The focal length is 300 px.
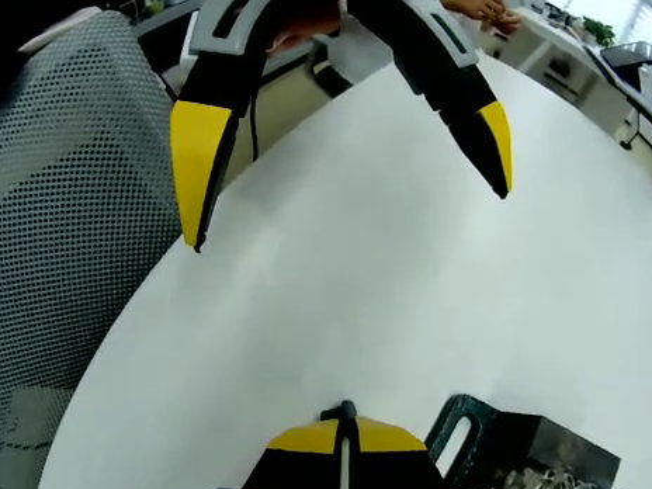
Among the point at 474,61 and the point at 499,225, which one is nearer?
the point at 474,61

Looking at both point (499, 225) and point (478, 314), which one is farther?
point (499, 225)

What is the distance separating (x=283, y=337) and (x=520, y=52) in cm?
275.3

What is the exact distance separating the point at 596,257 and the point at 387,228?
18.8cm

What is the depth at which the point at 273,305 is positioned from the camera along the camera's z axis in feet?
0.485

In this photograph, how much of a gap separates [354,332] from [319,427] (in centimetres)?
5.7

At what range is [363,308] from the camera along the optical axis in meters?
0.148

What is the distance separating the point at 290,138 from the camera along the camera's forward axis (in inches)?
8.37

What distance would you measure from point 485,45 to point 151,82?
138.19 inches

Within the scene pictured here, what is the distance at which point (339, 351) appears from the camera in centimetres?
13.6

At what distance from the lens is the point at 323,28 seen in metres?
0.129

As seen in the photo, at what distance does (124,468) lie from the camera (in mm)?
97

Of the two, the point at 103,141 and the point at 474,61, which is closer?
the point at 474,61

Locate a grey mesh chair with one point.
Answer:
(3, 245)

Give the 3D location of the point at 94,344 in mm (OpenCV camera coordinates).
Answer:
(-167, 65, 156)

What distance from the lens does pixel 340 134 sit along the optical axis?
216mm

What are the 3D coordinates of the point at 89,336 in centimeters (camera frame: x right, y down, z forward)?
(-16.7, 5.8, 15.2)

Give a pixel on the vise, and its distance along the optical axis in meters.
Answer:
(538,463), 0.071 meters

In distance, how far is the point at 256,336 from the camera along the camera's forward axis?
13.9 centimetres
